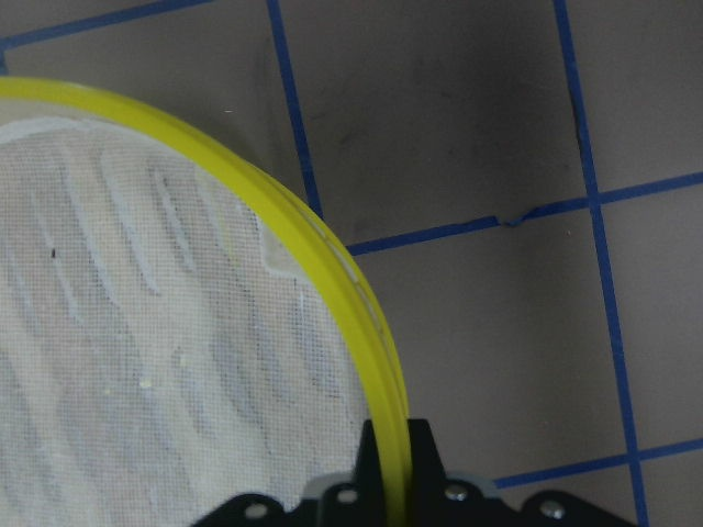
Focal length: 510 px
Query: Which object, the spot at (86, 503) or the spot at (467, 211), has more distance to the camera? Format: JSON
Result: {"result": "spot at (467, 211)"}
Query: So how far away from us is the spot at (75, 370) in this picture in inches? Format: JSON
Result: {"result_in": 7.3}
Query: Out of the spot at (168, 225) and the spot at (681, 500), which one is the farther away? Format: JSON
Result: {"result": "spot at (681, 500)"}
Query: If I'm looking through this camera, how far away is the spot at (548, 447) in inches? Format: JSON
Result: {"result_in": 18.2}
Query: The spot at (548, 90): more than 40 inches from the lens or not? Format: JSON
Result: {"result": false}
